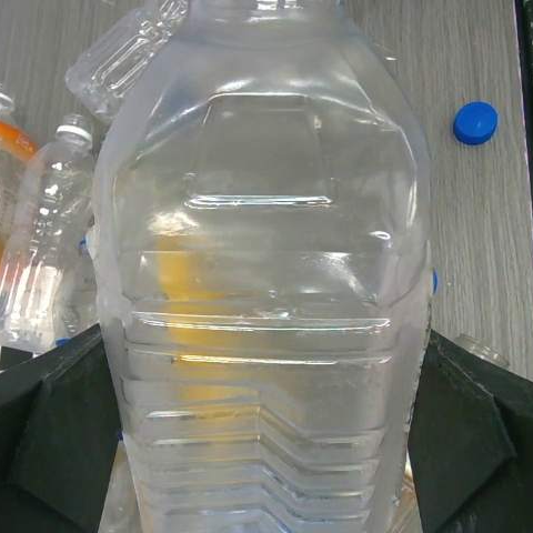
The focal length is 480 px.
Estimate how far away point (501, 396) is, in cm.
8.5
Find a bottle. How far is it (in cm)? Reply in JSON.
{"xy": [21, 317], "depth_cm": 37.6}
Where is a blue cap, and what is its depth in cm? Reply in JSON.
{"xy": [475, 119], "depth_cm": 35.3}
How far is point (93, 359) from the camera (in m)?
0.113
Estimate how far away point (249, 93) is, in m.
0.091
